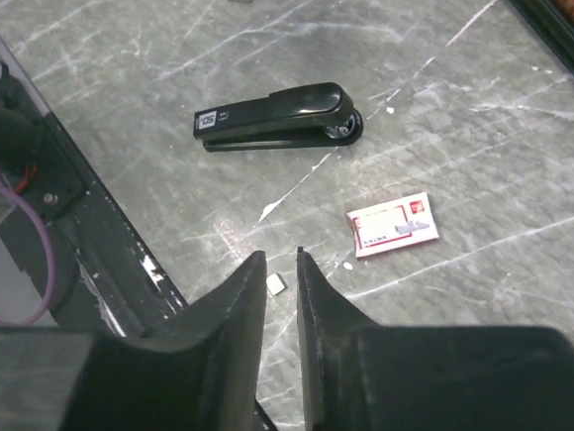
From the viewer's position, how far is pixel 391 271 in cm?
31.8

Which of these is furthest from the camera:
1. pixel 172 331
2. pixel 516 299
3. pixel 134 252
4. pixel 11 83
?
pixel 11 83

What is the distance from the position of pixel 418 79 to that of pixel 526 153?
0.109 metres

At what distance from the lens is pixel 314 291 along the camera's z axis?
3.94 inches

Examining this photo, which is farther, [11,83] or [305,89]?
[11,83]

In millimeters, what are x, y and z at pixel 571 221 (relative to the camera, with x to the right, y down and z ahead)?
(217, 5, 289)

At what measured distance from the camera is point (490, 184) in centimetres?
30.9

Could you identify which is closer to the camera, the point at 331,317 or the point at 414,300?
the point at 331,317

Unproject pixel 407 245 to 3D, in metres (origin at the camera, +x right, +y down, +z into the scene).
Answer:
(0.096, 0.024, 0.308)

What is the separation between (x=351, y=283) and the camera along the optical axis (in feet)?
1.066

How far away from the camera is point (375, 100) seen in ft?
1.140

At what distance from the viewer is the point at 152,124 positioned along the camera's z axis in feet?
1.338

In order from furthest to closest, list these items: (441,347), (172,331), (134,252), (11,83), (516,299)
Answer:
1. (11,83)
2. (134,252)
3. (516,299)
4. (172,331)
5. (441,347)

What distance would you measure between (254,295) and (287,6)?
0.367m

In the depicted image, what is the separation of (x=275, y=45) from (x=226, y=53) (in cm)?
5.3

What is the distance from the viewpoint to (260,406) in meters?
0.327

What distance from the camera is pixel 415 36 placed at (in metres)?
0.348

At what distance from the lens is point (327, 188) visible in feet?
1.132

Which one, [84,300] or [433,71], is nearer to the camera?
[433,71]

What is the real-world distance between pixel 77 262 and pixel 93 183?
83mm

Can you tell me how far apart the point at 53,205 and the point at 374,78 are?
1.155ft

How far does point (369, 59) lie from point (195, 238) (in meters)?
0.233

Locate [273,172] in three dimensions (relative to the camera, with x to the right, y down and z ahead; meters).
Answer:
(-0.012, -0.039, 0.361)
